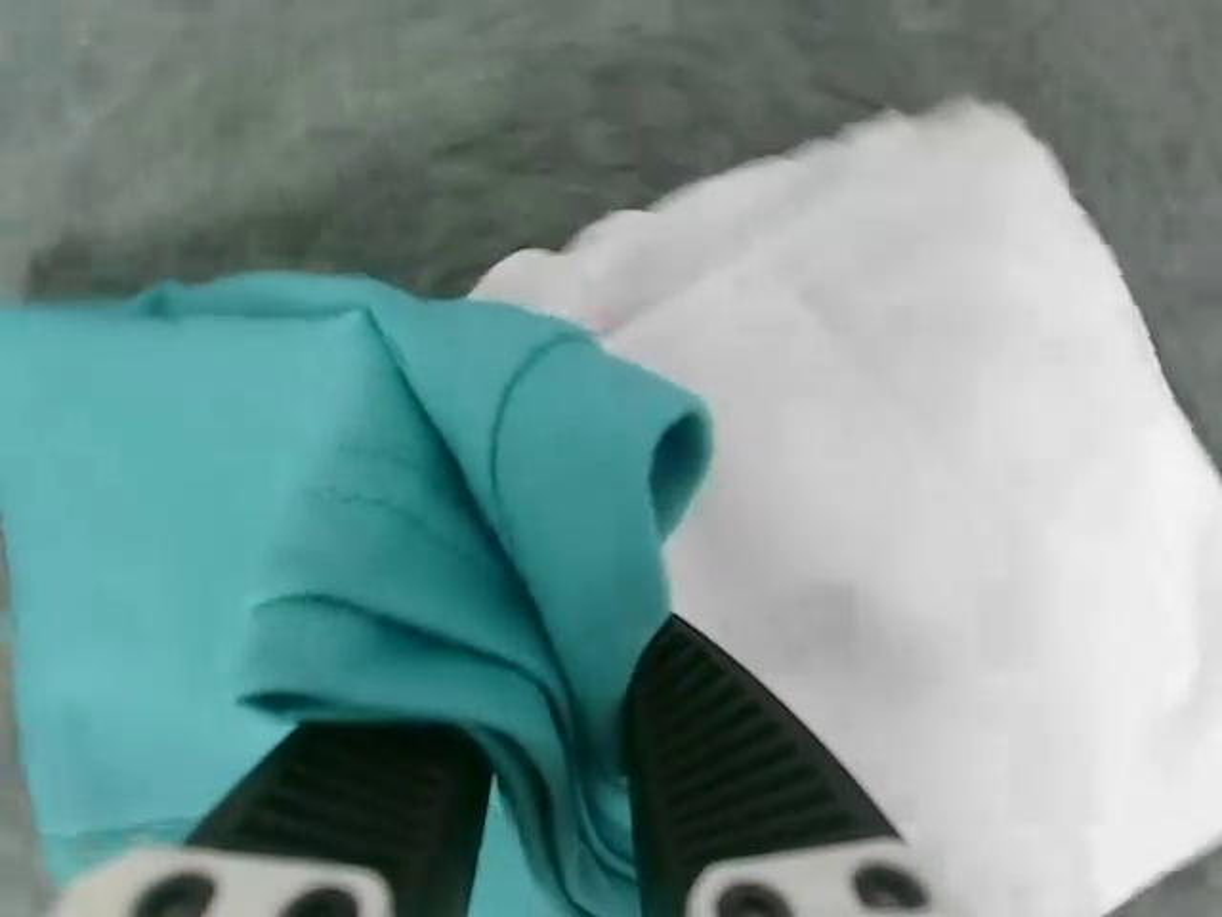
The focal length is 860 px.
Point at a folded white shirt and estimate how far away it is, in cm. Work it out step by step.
Location: (898, 440)
Edge pixels: (730, 170), (1171, 867)
Size in the image = sqrt((1171 - 730)**2 + (867 - 170)**2) = 825 px
True size ~ 17.6 cm
Distance from the camera = focal length * true size / size in the image = 860 * 17.6 / 825 = 18.3 cm
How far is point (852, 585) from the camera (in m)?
0.176
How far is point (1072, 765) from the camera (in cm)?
18.1
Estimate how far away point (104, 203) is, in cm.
18.4
